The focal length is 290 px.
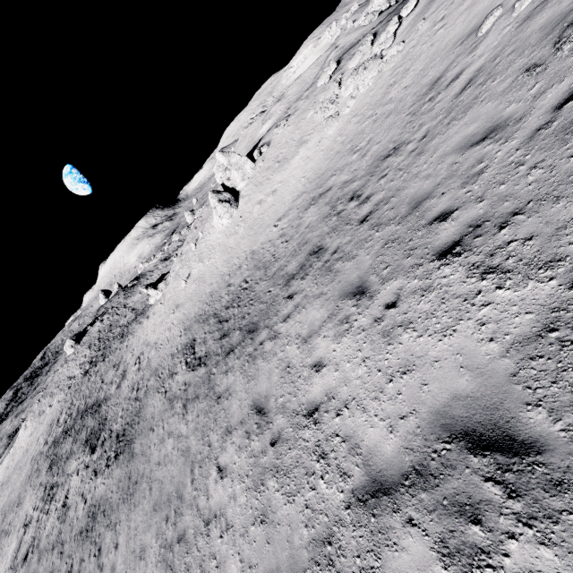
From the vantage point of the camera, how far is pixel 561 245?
352 cm

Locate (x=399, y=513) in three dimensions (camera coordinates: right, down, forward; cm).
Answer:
(142, 285, 359)

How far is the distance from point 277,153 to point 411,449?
73.3 ft

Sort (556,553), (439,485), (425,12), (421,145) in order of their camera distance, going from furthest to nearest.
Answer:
(425,12), (421,145), (439,485), (556,553)

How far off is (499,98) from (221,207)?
65.8 ft

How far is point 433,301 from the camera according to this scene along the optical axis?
15.8ft

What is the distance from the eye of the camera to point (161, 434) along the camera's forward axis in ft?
43.4

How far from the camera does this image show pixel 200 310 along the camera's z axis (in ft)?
66.4

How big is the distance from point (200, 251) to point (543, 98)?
24.7 metres

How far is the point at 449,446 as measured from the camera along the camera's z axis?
11.4ft

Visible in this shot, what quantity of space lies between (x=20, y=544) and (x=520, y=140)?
3303cm

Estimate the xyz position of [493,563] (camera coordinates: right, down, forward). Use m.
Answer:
(1.88, 2.51, 2.59)

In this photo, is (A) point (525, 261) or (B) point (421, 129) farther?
(B) point (421, 129)

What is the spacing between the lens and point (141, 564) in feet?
27.7

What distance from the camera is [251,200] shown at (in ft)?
74.3

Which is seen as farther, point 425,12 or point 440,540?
point 425,12

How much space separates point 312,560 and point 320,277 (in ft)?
22.1

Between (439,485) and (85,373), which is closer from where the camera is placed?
(439,485)

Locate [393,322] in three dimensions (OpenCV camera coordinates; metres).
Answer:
(2.01, 0.68, 5.37)

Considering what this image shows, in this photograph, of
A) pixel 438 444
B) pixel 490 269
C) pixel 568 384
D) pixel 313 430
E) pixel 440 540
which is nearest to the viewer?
pixel 568 384

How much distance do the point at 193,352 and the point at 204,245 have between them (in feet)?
40.4

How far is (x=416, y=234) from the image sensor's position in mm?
6164

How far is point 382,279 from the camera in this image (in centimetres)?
630
